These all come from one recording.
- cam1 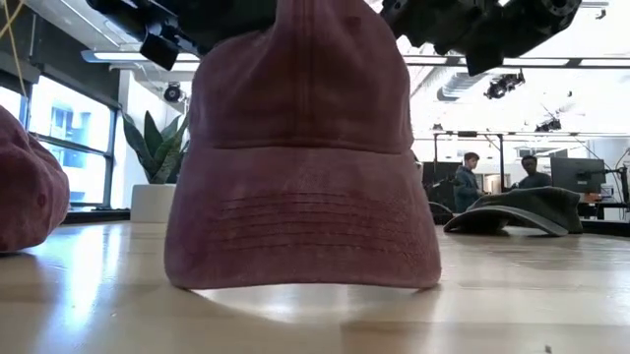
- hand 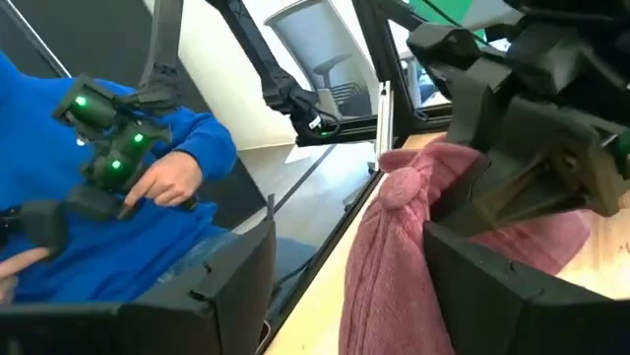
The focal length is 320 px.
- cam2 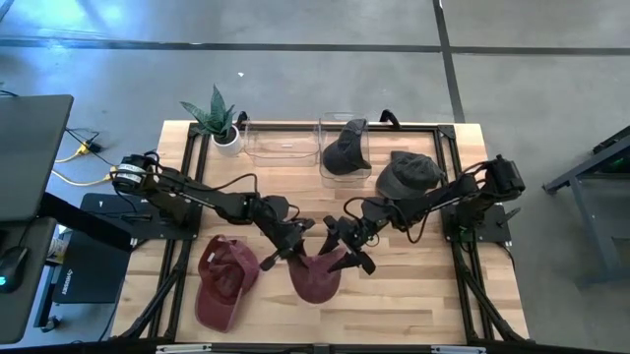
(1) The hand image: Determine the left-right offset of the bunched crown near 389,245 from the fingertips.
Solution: right by 12 mm
